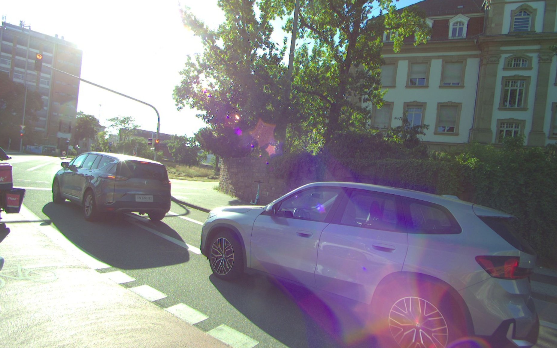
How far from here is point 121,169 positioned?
694 centimetres

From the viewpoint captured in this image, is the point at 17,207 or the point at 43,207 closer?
the point at 17,207

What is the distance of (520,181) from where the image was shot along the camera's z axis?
773 centimetres

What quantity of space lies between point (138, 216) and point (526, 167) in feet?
35.5

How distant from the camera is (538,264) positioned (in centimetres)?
272

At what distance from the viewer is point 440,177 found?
9.03m

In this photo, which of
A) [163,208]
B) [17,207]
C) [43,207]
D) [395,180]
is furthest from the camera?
[395,180]

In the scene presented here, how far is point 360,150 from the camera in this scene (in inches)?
451

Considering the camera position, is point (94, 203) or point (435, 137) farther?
point (435, 137)

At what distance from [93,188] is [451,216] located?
735 centimetres

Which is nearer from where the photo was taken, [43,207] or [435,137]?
[43,207]

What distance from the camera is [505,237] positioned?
8.65 ft

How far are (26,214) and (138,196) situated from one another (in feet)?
8.52

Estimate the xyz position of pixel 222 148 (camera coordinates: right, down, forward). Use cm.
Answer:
(-367, -162, 1950)

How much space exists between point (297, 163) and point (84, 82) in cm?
1271

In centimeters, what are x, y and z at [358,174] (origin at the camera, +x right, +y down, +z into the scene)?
(295, 0, 1085)

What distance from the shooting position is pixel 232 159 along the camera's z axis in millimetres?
19450

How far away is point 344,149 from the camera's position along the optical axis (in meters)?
11.7

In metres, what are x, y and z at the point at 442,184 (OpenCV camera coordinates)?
(5.00, 0.32, 8.99)

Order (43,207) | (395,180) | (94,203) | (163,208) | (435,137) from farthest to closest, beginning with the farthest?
(435,137)
(395,180)
(43,207)
(163,208)
(94,203)

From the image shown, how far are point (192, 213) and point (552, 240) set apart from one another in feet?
34.9

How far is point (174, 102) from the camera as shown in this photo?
50.4 ft

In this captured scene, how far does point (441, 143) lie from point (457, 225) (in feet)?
94.3
